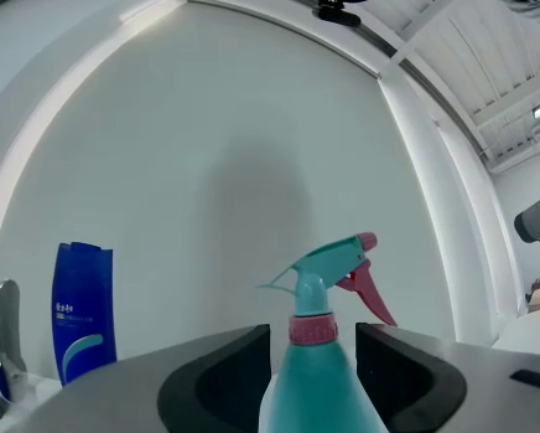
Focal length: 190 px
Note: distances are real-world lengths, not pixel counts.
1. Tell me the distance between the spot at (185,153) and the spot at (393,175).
about 32.1 inches
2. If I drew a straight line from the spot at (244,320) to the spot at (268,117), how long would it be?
about 22.5 inches
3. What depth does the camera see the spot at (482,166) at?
about 72.2 inches
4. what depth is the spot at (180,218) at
about 14.9 inches
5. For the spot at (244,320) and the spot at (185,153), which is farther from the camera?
the spot at (185,153)
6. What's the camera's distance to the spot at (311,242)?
about 17.7 inches
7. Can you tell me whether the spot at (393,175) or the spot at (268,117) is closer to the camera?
the spot at (268,117)
